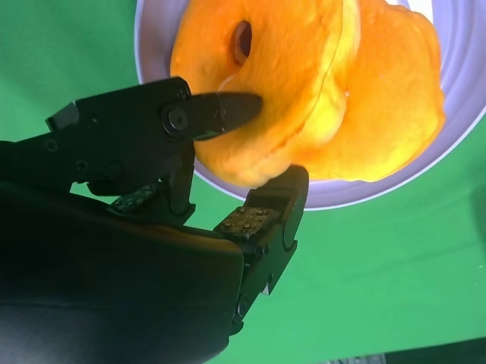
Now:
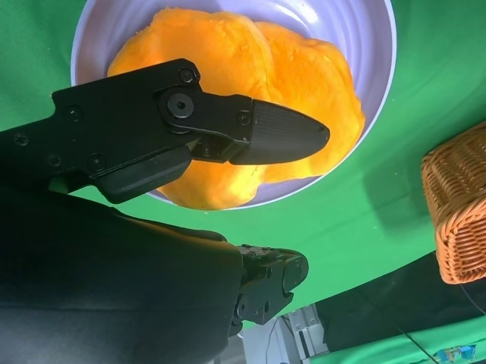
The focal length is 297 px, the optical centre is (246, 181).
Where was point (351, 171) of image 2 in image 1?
[456, 183]
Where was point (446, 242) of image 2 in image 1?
out of view
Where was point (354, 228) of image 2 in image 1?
[450, 263]
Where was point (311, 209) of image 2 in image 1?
[396, 227]
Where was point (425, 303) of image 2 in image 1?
out of view
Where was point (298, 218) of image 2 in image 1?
[377, 236]
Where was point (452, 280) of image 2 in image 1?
out of view
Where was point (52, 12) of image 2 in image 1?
out of view
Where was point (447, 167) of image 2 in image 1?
out of view
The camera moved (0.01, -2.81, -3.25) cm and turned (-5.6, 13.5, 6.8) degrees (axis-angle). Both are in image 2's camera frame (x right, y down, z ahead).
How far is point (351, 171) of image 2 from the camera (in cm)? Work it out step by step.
In image 1: (456, 183)
Lens distortion: small
Without the rotation = (456, 183) rotated by (5.6, -13.5, -6.8) degrees = (363, 137)
Shift in y = 137 - 171 = -34 px
Pixels from centre = 137 - 181 = -44 px
Depth = (focal length * move down - pixels from centre * move ahead) / shift = (297 * (-2.81) - (-44) * (-3.25)) / (-34) = (-834.57 - 143) / (-34) = -977.57 / (-34) = 28.8 cm
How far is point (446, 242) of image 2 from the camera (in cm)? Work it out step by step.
In image 1: out of view, so can't triangulate
Estimated depth: about 24.5 cm
